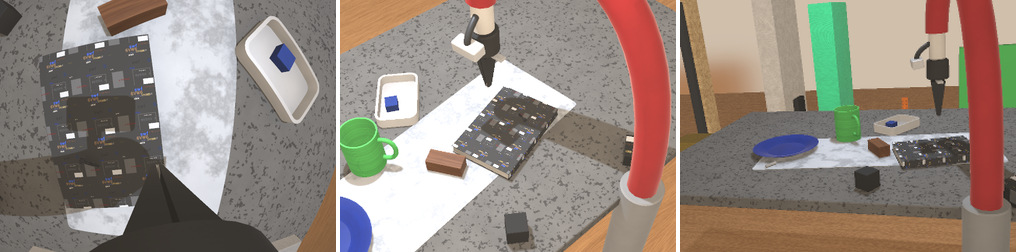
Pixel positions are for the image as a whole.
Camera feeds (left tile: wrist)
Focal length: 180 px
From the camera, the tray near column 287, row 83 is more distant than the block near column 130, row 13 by 6.5 cm.
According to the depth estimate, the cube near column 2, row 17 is 15.1 cm from the camera.
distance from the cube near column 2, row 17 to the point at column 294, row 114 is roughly 47.4 cm
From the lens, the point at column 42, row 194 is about 22.9 cm away.
